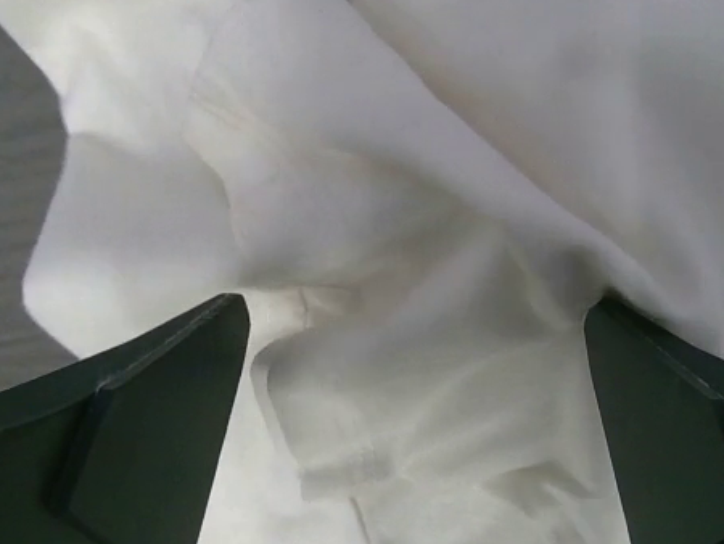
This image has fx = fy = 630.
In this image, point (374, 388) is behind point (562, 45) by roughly 2.7 cm.
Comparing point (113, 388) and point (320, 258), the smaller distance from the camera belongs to point (113, 388).
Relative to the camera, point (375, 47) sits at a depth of 13.7 cm.
